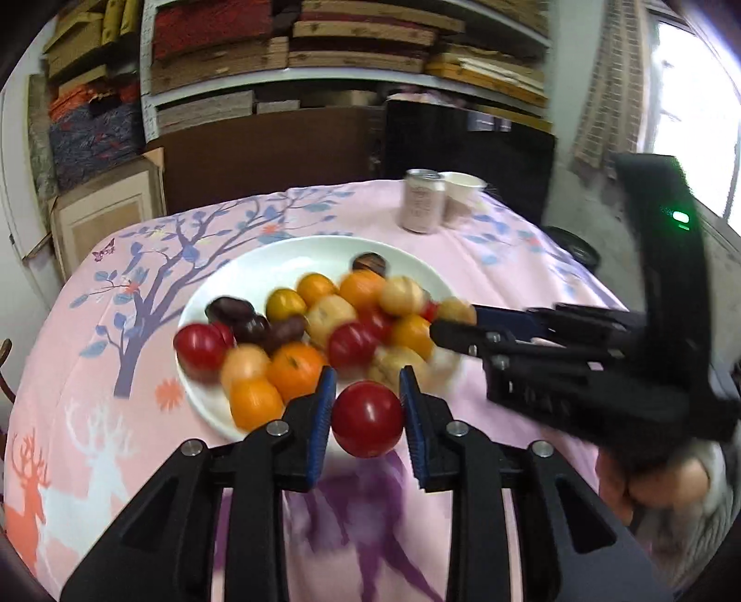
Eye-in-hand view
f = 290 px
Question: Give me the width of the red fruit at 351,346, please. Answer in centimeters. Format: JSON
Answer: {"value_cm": 3.3}

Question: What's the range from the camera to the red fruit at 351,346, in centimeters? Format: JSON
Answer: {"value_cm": 19.2}

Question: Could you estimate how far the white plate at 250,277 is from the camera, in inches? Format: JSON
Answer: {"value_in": 11.4}

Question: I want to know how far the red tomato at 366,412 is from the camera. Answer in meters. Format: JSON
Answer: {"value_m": 0.100}

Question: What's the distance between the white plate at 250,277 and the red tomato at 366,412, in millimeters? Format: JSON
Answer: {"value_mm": 236}

